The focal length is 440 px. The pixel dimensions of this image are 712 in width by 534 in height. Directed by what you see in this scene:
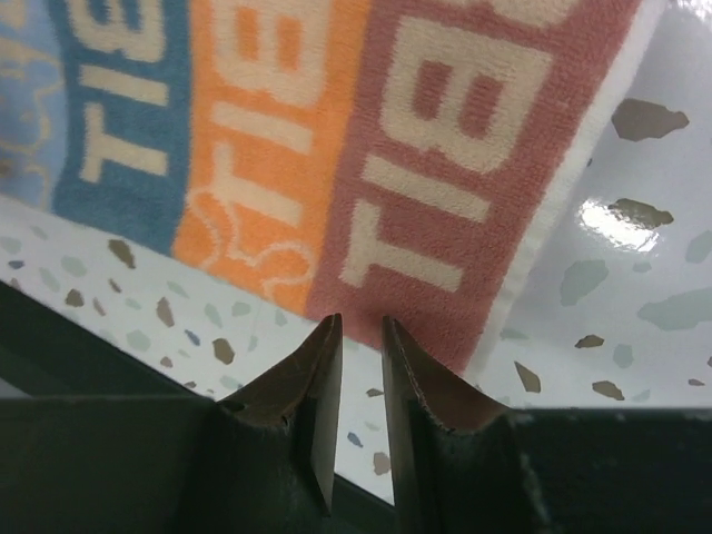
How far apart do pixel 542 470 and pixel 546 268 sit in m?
0.145

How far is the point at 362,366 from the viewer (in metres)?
0.220

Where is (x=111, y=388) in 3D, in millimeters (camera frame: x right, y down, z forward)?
(-177, 81, 304)

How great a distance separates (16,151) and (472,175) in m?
0.207

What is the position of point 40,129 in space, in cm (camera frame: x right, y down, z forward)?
(-14.3, -6.3, 19.0)

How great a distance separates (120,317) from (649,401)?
0.283 m

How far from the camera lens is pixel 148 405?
0.111 feet

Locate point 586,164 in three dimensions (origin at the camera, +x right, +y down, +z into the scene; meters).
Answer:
(0.073, -0.036, 0.142)

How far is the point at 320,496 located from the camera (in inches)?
3.01

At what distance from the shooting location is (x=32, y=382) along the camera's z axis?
343mm

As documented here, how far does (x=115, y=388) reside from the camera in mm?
303

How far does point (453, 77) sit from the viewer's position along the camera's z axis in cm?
12.4

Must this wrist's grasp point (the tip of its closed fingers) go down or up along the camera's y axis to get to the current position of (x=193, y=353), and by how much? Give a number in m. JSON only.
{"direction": "down", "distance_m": 0.030}

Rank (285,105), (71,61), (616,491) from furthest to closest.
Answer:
(71,61), (285,105), (616,491)

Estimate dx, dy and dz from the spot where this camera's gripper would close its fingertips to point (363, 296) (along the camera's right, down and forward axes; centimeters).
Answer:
(0.1, -0.9, 1.5)

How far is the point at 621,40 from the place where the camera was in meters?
0.115

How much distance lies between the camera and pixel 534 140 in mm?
127

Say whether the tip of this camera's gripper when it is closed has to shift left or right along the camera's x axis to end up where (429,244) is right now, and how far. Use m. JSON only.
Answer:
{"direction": "right", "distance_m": 0.023}

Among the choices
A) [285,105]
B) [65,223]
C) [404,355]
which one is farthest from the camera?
[65,223]

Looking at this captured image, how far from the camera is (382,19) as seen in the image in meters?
0.123

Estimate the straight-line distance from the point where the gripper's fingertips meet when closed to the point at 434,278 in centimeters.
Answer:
3.1

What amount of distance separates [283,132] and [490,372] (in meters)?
0.132

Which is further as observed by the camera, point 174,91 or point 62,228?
point 62,228

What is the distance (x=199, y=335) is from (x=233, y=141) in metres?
0.133

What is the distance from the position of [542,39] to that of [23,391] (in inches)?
17.14

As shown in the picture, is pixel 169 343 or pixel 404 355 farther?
pixel 169 343

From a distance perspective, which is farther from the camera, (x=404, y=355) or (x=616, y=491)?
(x=404, y=355)
